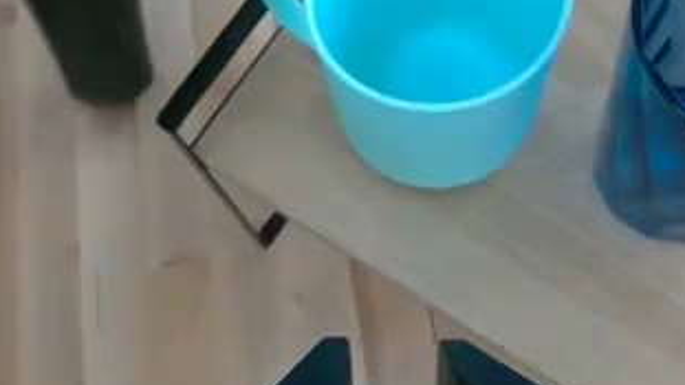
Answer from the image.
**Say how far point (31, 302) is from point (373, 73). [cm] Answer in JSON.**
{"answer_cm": 30.1}

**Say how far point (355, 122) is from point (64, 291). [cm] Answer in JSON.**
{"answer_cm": 30.0}

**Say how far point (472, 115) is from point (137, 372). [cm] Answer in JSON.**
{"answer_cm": 30.9}

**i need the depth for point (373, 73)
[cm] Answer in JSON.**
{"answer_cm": 30.5}

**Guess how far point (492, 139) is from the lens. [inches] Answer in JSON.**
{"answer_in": 10.1}

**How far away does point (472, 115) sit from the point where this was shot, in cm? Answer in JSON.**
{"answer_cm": 23.0}

